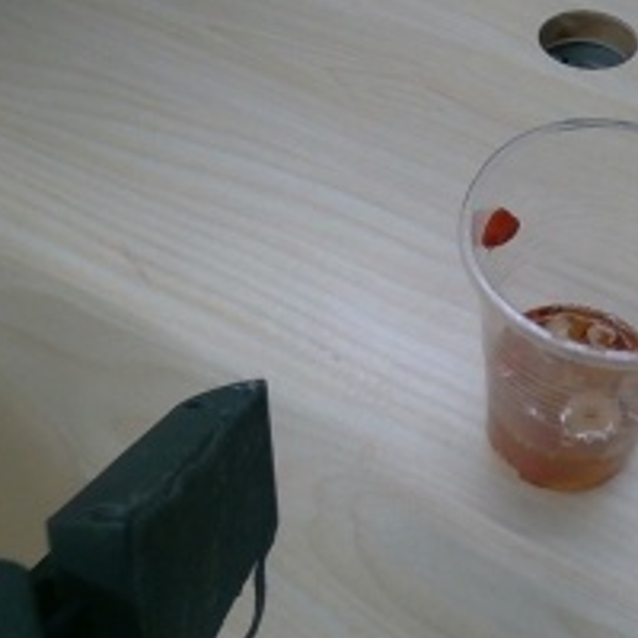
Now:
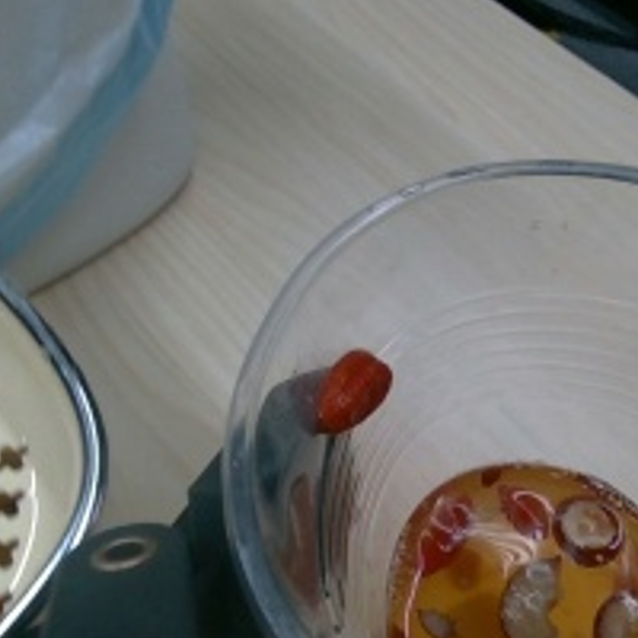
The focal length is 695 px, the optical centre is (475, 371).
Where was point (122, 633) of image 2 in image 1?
on the gripper
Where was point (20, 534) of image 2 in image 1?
out of view
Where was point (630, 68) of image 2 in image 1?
out of view
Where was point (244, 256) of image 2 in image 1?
[35, 137]
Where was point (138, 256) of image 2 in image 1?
out of view
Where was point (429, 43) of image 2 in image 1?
out of view
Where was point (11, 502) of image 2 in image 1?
out of view
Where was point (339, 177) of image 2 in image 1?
[115, 38]
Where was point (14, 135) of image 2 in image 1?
out of view
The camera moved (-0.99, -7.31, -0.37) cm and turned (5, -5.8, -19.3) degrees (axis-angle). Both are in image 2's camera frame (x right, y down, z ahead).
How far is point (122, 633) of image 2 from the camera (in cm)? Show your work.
Same point in image 1: it moves with the camera, so can't triangulate
Estimated depth ≈ 5.7 cm
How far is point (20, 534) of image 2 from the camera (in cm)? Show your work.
Same point in image 1: out of view, so can't triangulate
Estimated depth ≈ 14.4 cm
